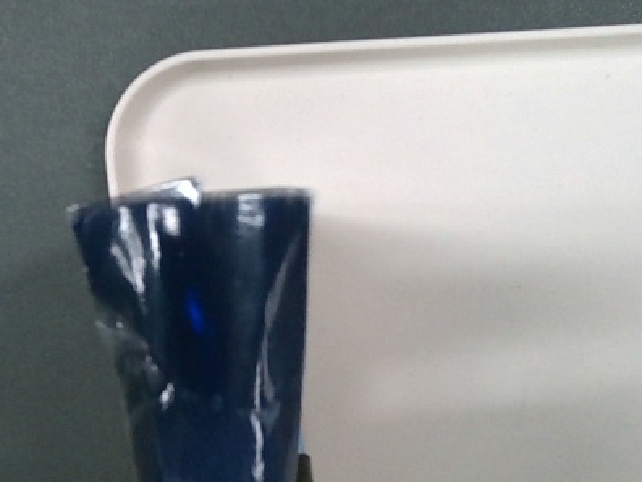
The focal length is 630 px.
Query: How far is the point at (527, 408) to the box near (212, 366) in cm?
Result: About 14.2 cm
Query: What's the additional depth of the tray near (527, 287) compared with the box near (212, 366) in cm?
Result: About 10.3 cm
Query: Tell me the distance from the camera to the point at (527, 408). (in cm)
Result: About 21.8 cm
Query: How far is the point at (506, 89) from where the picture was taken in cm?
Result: About 21.6 cm
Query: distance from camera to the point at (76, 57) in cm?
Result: About 20.6 cm
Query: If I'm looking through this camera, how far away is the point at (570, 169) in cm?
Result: About 21.9 cm
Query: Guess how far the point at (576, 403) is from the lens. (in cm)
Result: About 22.0 cm
